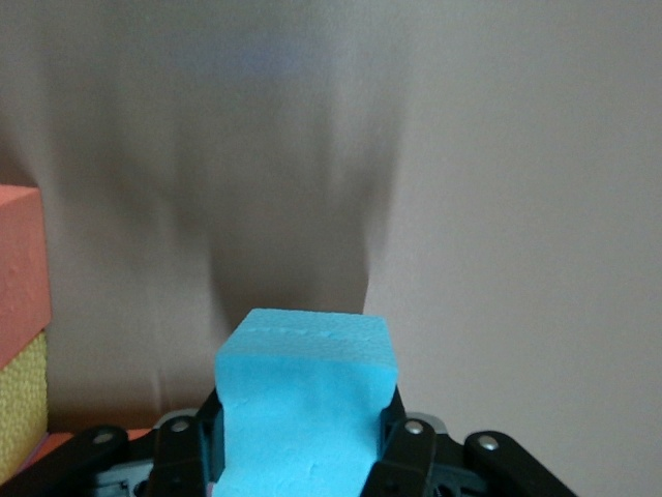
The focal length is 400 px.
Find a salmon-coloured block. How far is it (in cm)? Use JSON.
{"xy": [24, 269], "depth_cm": 15.9}
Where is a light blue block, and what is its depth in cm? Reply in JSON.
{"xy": [306, 378], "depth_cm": 12.6}
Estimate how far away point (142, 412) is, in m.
0.207
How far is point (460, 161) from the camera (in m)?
0.184
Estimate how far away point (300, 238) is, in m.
0.187
